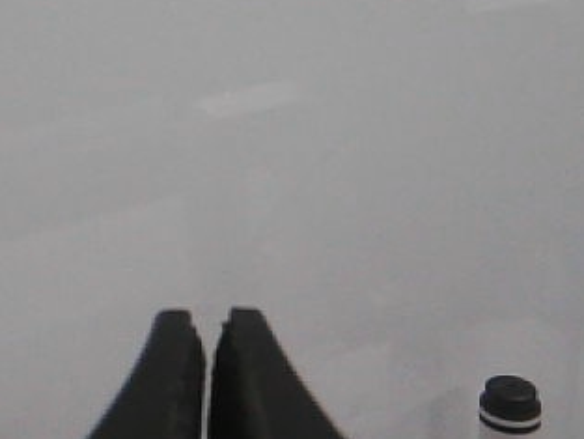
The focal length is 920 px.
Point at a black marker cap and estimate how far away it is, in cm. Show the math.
Position in the image: (512, 398)
Opposite edges: (480, 398), (538, 398)
Apparent span = 538 - 480 = 58 px
True span: about 1.4 cm
Depth = focal length * true span / apparent span = 920 * 1.4 / 58 = 22.2 cm
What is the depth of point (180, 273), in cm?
21.2
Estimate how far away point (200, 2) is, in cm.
20.3
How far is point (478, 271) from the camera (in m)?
0.244
